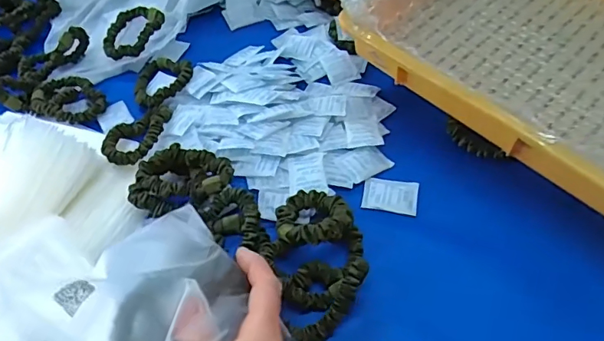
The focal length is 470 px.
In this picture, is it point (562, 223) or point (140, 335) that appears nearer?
point (140, 335)

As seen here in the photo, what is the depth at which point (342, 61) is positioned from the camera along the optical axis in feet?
1.705

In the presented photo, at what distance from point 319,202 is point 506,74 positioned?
0.754ft

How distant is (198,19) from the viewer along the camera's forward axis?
62.0 centimetres

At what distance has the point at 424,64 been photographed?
16.14 inches

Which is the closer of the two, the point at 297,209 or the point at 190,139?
the point at 297,209

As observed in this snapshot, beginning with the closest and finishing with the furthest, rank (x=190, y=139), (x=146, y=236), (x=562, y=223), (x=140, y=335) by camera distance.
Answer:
(x=140, y=335), (x=146, y=236), (x=562, y=223), (x=190, y=139)

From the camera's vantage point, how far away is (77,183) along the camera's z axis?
0.406 meters

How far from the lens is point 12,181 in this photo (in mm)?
392

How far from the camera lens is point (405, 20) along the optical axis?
0.482 meters

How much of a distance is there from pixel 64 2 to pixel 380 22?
0.445 meters

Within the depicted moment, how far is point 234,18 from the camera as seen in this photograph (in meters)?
0.611

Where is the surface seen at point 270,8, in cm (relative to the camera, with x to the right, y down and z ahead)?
(-4.2, -21.5, 62.1)

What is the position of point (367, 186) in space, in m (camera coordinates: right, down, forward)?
(0.058, 0.014, 0.413)

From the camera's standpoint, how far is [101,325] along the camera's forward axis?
276 mm

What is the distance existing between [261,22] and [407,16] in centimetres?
20.7

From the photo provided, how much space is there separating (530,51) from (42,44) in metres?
0.574

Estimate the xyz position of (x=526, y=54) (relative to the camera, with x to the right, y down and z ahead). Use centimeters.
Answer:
(22.4, -11.5, 46.5)

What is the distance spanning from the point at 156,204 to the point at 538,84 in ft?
1.196

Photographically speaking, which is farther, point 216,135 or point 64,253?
point 216,135

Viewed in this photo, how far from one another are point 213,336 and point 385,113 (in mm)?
290

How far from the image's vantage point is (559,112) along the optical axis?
1.391ft

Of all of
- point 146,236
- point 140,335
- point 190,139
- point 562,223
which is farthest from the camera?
point 190,139
